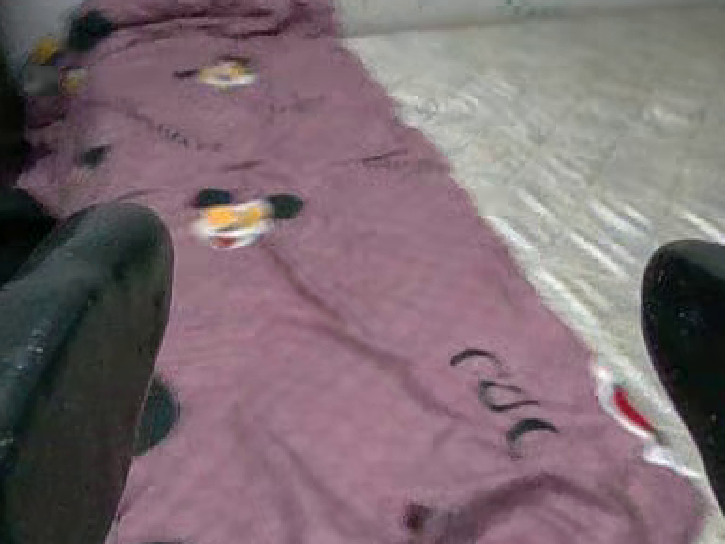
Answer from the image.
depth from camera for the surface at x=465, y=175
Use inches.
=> I'd estimate 39.2 inches.
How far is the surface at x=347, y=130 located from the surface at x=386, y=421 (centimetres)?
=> My estimate is 54.6 centimetres.
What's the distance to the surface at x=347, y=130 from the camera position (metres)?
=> It's 1.041 metres away.
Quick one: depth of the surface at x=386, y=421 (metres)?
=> It's roughly 0.592 metres from the lens.
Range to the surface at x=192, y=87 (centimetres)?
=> I'd say 116.8 centimetres.
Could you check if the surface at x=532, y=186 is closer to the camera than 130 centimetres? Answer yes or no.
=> Yes.
